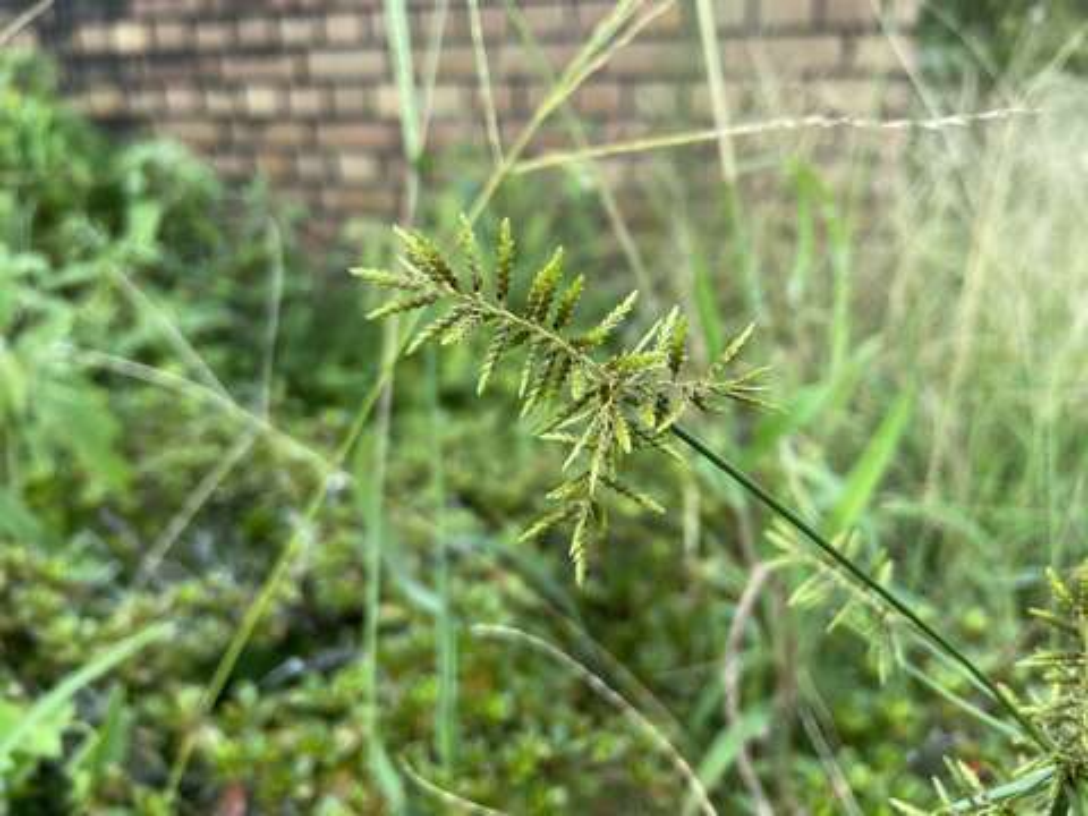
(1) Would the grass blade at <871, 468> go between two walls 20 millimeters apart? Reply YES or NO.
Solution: YES.
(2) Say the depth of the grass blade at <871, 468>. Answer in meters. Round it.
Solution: 0.49 meters.
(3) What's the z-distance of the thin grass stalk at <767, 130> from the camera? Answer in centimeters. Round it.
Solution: 42 centimeters.
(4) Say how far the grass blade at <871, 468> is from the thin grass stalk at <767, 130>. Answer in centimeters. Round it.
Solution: 11 centimeters.
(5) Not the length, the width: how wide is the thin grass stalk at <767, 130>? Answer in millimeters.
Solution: 3 millimeters.
